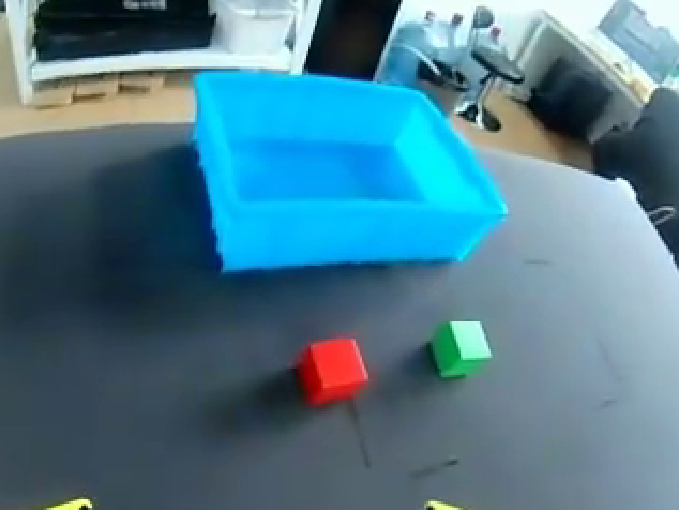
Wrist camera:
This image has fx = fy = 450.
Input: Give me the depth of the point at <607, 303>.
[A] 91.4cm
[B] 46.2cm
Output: B
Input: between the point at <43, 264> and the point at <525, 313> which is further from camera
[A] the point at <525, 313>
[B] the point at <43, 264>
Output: A
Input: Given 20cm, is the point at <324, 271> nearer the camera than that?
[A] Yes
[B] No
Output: B
